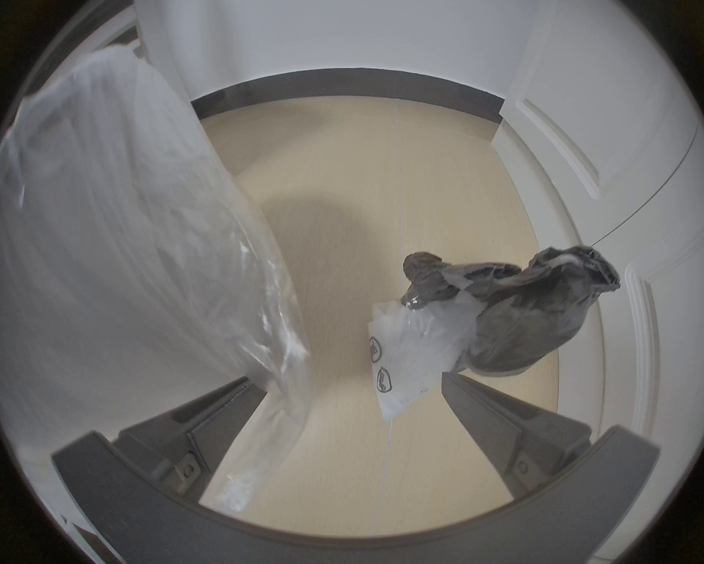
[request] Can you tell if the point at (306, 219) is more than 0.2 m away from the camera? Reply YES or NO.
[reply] YES
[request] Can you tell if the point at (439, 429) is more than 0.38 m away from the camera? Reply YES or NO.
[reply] NO
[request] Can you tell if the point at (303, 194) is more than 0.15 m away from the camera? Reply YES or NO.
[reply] YES
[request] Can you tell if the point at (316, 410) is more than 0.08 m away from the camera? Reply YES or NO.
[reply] YES
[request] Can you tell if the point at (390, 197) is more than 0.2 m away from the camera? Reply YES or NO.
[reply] YES
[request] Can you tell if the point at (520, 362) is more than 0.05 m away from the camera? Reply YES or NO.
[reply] YES
